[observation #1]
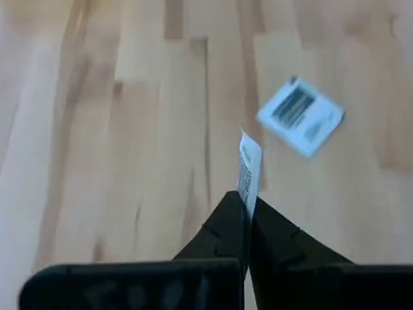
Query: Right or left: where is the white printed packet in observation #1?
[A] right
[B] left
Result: A
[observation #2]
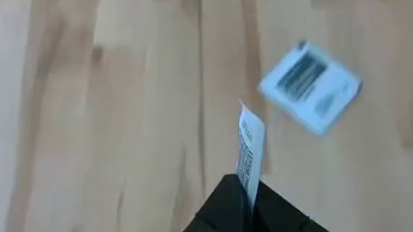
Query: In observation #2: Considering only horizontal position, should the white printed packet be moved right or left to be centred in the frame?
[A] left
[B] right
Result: A
